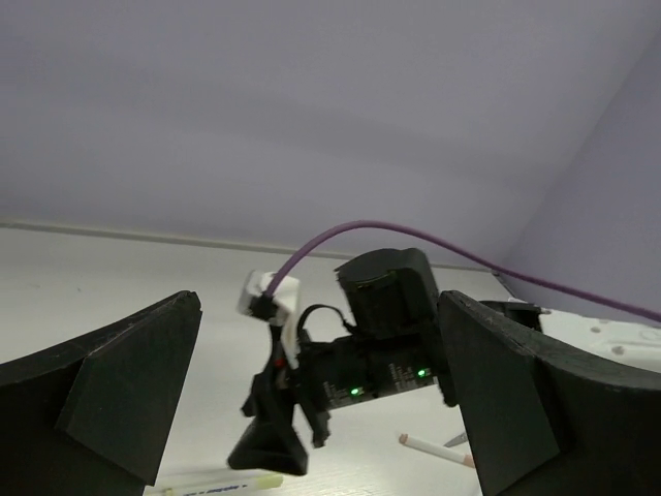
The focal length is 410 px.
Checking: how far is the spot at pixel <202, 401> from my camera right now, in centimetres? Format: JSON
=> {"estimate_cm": 50.1}
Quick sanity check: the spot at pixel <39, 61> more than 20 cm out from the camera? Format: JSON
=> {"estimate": true}
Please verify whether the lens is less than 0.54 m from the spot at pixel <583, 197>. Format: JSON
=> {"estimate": false}
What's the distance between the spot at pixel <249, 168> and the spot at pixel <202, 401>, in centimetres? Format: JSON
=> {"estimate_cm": 42.5}
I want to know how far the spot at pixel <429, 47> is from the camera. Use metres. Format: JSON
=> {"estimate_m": 0.707}
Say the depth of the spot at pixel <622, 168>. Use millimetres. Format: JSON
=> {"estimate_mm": 852}
